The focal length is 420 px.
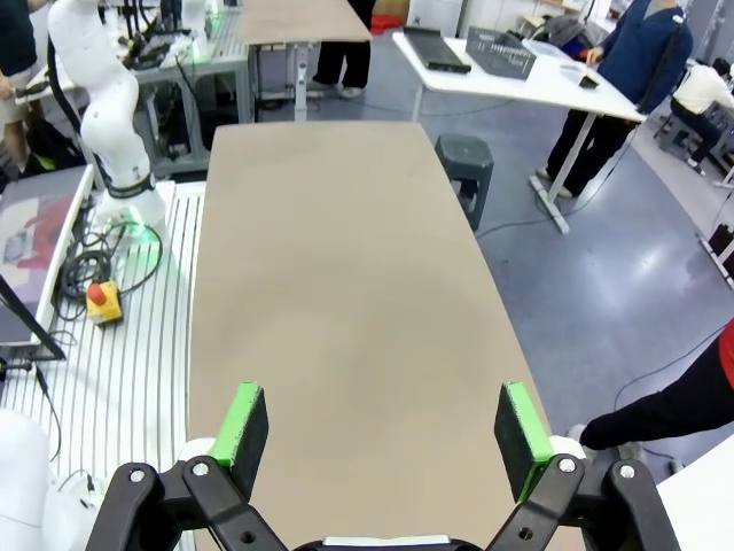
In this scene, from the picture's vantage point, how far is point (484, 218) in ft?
7.542

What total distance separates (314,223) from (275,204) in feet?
0.347

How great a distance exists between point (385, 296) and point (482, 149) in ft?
4.623

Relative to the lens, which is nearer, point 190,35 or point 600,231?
point 190,35

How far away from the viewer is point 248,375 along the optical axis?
662 mm

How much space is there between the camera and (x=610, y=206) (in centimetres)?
255.4

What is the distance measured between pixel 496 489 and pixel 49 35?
1.110m

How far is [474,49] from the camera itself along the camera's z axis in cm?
155.8

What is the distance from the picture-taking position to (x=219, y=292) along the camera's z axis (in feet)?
2.463

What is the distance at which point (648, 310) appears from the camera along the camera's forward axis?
79.85 inches

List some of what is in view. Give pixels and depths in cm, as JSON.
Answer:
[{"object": "tan table", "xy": [345, 254], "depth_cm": 84.0}]

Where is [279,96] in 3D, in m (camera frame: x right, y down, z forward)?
(-0.642, -1.351, 2.724)

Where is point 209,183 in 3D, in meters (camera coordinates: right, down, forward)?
(-0.381, -0.246, 0.924)

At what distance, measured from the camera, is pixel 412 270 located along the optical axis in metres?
0.833

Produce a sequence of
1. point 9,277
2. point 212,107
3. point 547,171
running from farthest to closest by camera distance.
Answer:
point 547,171, point 212,107, point 9,277

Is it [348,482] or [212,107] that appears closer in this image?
[348,482]

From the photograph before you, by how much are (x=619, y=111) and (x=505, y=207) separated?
937 mm

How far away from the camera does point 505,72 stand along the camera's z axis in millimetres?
1522
